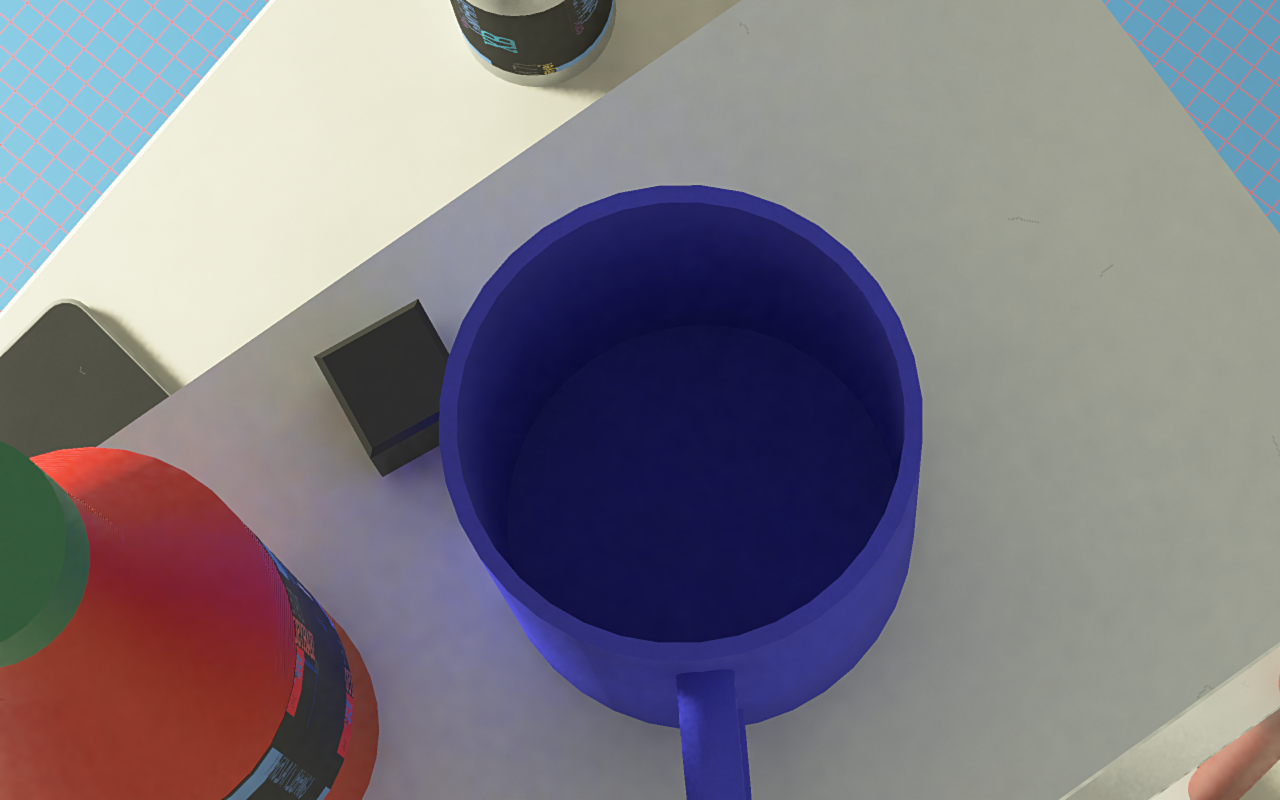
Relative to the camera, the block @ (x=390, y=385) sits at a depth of 29.6in.
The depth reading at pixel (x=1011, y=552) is 30.0in.
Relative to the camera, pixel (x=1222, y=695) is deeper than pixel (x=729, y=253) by 13.4in.
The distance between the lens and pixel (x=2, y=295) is 82.4in.
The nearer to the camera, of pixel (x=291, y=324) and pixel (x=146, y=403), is pixel (x=291, y=324).
